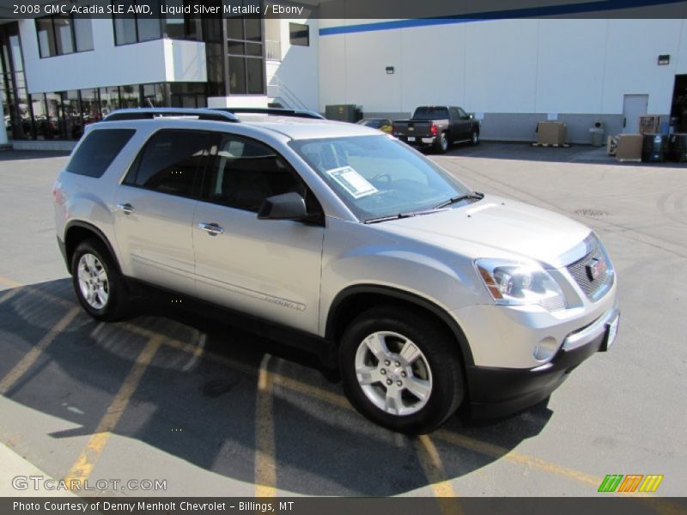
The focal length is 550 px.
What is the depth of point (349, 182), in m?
3.70
